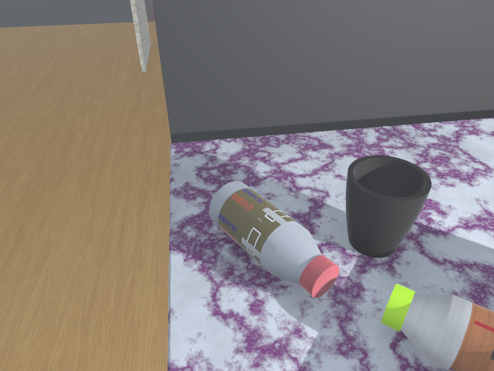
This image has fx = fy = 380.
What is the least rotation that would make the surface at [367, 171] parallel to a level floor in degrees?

85

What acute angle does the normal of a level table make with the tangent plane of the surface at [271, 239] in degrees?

50

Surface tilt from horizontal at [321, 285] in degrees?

90

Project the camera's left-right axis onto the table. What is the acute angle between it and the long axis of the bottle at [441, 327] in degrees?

34

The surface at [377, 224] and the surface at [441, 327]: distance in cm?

9.2

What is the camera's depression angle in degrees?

36

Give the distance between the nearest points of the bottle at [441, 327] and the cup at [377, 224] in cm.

4.7

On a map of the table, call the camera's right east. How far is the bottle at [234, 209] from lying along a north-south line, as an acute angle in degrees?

38

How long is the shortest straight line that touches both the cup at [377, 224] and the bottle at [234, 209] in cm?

3.9

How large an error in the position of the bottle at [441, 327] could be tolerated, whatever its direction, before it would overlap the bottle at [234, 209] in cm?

4.1

